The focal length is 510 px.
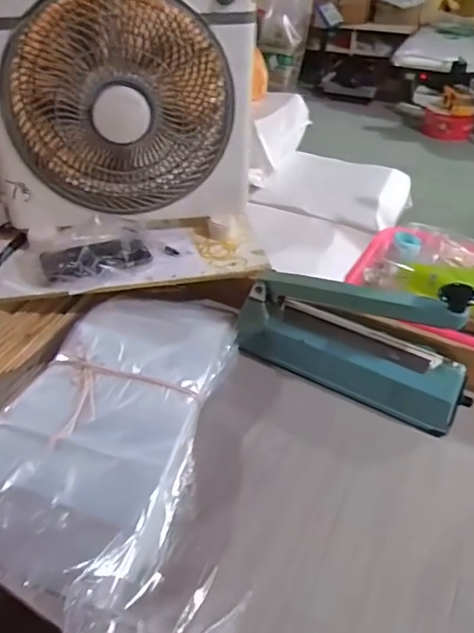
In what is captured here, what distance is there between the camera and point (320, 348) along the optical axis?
69.1 centimetres

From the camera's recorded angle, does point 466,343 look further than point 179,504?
Yes

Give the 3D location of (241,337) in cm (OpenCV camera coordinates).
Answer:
(0.5, 2.8, 72.6)

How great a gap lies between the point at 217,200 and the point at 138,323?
0.254m

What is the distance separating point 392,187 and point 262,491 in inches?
46.67

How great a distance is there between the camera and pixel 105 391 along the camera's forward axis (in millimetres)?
626

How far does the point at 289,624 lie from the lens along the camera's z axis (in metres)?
0.498

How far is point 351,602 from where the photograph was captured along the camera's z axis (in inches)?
20.12

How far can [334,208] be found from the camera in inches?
56.69

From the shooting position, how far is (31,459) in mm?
560

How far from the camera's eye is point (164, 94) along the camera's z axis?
2.336ft

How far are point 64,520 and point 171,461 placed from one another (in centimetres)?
12.1

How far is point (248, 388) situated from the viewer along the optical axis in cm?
69.8

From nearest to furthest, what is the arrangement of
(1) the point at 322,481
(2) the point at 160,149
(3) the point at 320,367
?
(1) the point at 322,481 < (3) the point at 320,367 < (2) the point at 160,149

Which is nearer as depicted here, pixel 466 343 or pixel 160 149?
pixel 466 343

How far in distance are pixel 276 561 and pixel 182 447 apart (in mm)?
151

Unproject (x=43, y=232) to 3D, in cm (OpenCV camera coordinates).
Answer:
(-31.1, -13.6, 79.8)

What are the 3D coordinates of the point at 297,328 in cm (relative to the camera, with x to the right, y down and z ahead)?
(8.2, 1.5, 70.7)

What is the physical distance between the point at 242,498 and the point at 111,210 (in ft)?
1.609

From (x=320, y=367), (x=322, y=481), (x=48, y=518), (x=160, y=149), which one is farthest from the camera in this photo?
(x=160, y=149)

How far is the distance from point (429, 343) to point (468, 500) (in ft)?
0.658

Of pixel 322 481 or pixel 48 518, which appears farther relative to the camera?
pixel 322 481

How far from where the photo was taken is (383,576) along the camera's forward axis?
531 millimetres
